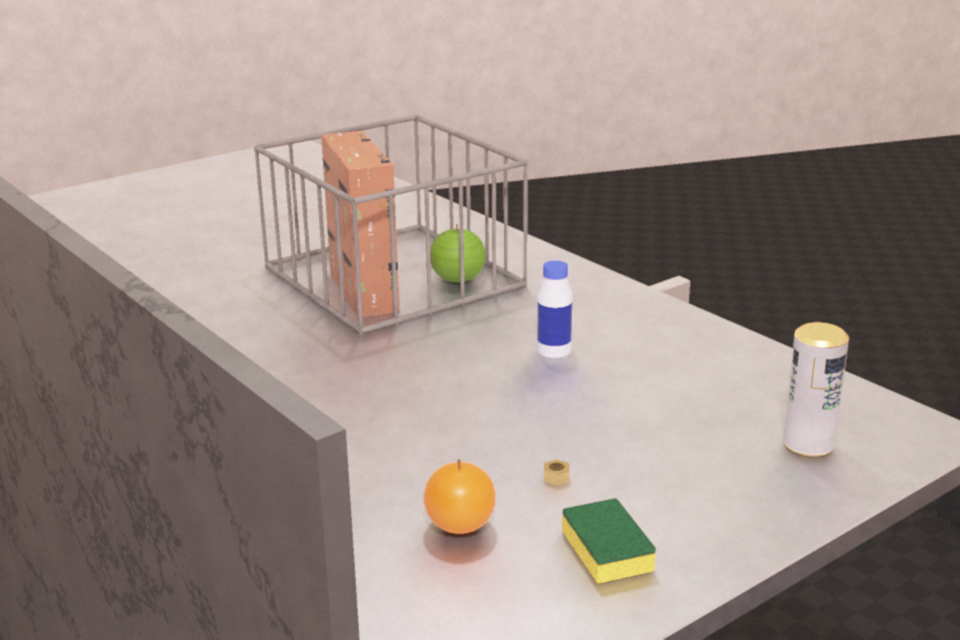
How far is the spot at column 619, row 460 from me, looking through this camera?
approximately 1.27 m
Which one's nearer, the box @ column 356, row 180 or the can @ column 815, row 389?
the can
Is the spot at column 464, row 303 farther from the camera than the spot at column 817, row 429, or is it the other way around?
the spot at column 464, row 303
